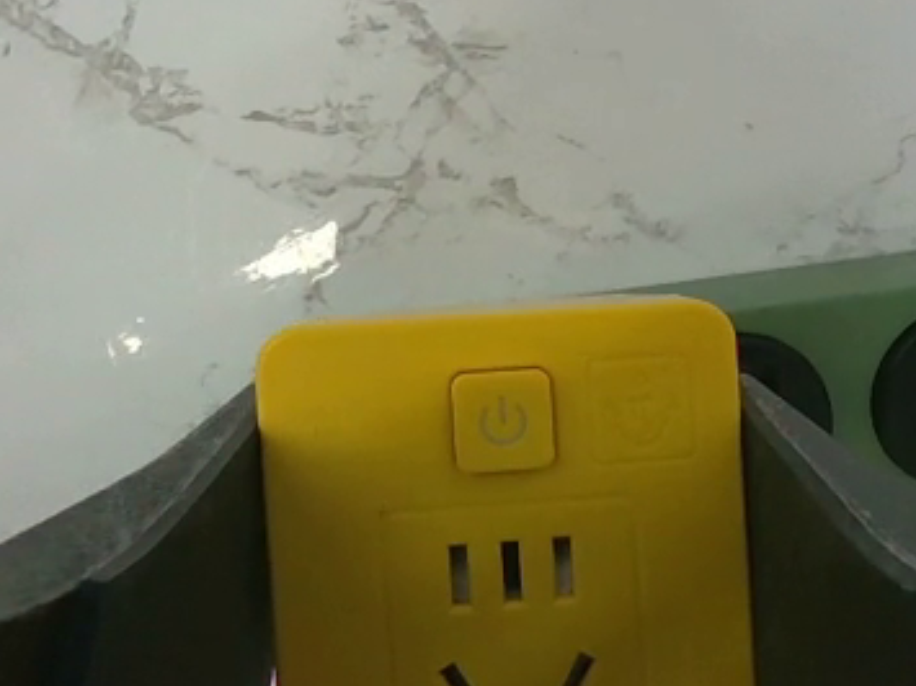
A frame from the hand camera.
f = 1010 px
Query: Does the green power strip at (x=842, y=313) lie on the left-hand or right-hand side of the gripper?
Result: right
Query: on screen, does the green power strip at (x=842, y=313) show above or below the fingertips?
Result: above
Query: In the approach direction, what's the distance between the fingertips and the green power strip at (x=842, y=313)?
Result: approx. 3.3 centimetres
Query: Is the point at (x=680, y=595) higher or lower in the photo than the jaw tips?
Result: lower
